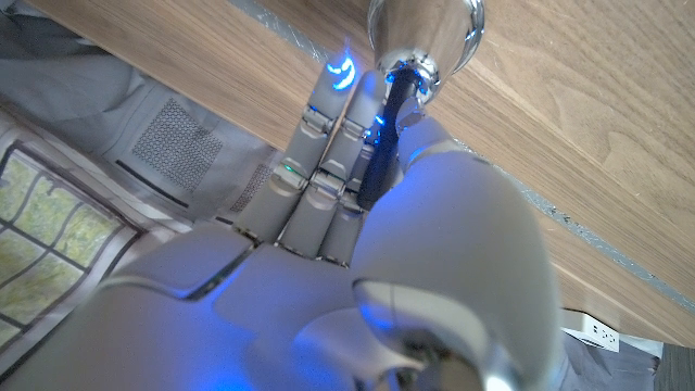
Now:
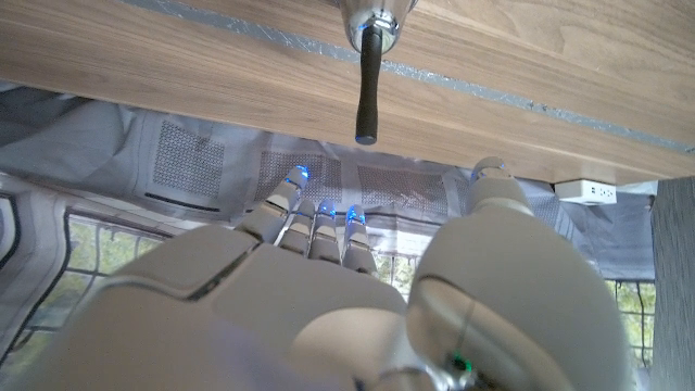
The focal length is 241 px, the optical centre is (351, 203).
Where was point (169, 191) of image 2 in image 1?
[144, 168]
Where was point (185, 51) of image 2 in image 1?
[209, 30]
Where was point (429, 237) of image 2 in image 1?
hidden
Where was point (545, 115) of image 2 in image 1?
[564, 228]
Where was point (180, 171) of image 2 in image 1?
[166, 151]
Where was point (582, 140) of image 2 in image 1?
[597, 269]
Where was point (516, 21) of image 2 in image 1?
[562, 109]
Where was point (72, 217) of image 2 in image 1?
[16, 153]
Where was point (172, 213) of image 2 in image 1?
[135, 191]
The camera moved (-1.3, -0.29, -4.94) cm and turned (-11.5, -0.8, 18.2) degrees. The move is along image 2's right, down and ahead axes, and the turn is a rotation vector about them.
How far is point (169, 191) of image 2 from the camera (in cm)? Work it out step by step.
Match in image 1: (144, 168)
Lens distortion: small
Corrected for the turn = (144, 168) rotated by (11.5, 0.8, -18.2) degrees = (137, 186)
Shift in x = 137 - 169 = -32 px
Pixels from centre = 137 - 351 = -214 px
Depth = (focal length * move right - pixels from centre * move ahead) / shift = (241 * (-1.3) - (-214) * (-4.94)) / (-32) = (-313.3 - 1057.16) / (-32) = -1370.46 / (-32) = 42.8 cm
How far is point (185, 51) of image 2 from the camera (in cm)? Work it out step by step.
Match in image 1: (209, 30)
Lens distortion: small, but non-square pixels can throw off triangulation
Depth ~ 28.5 cm
